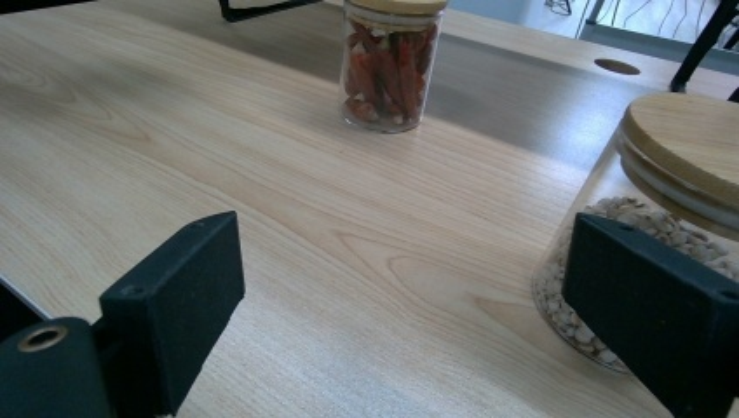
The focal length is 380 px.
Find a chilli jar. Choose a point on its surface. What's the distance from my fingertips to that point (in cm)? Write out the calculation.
Where the fingertips would meet: pixel (399, 232), depth ≈ 11.2 cm
Chilli jar: pixel (389, 67), depth ≈ 19.5 cm
Ahead = object depth - fingertip depth = 19.5 - 11.2 = 8.3 cm
Right of the fingertips ≈ 0.2 cm
Down from the fingertips ≈ -8.0 cm
Total distance = √(ahead² + right² + down²) = √(8.3² + 0.2² + (-8.0)²) = 11.5 cm
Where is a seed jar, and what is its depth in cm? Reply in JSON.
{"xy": [663, 216], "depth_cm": 8.6}
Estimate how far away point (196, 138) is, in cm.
19.2
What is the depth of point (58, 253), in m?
0.127
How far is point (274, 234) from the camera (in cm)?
14.3
